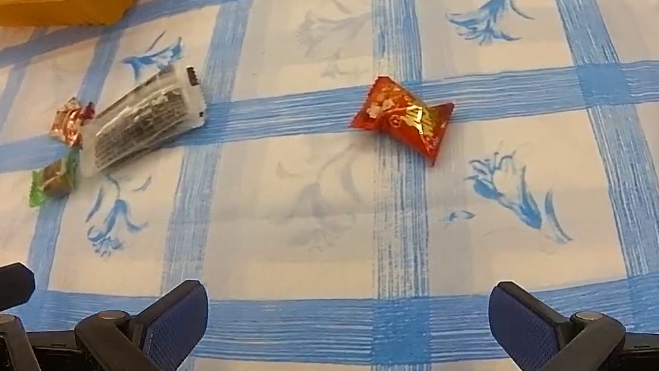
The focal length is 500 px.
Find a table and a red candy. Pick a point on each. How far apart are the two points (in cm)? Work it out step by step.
Table: pixel (651, 134), depth ~ 21.6 cm
Red candy: pixel (402, 118), depth ~ 23.2 cm
Offset in the image plane ~ 12.6 cm
Depth offset = 23.2 - 21.6 = 1.6 cm
Straight-line distance = sqrt(offset in the image plane**2 + depth offset**2) = sqrt(12.6**2 + 1.6**2) = 12.7 cm
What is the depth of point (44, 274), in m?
0.261
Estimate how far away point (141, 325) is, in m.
0.093
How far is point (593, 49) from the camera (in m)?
0.248
